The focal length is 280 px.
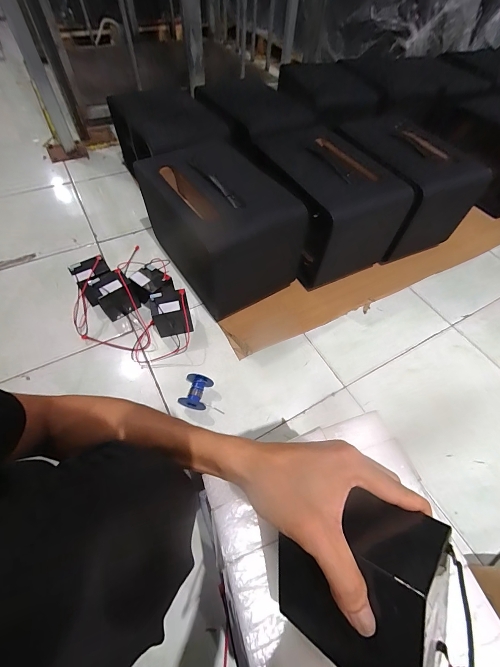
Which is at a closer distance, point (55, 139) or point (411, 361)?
point (411, 361)

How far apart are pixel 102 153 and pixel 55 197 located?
28.6cm

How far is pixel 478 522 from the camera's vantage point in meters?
0.555

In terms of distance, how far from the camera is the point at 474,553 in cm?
52.6

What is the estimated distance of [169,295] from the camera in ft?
2.329

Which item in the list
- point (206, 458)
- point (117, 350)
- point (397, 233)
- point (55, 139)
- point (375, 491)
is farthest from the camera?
point (55, 139)

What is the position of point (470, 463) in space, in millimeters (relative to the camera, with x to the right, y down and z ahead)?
(474, 279, 612)

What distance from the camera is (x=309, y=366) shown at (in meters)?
0.725

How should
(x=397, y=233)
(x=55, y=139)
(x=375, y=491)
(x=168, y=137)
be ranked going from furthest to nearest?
(x=55, y=139) > (x=168, y=137) > (x=397, y=233) > (x=375, y=491)

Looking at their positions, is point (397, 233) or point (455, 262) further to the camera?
point (455, 262)

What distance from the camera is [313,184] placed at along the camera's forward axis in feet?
2.443

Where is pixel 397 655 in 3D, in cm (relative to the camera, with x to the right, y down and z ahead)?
(9.3, 20.3, 17.9)

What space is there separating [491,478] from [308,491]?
0.645 metres

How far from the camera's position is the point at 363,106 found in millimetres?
1058

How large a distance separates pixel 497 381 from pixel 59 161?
5.387 ft

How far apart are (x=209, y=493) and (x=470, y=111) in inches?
67.73

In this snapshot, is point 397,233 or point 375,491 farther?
point 397,233

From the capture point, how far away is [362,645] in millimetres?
189

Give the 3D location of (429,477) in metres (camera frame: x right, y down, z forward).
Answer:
(0.377, 0.303, 0.597)

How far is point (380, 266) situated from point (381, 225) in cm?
18.0

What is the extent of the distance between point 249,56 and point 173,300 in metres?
2.062

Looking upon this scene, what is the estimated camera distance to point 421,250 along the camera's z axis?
94.3 cm

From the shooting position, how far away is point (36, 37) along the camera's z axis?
3.983 ft
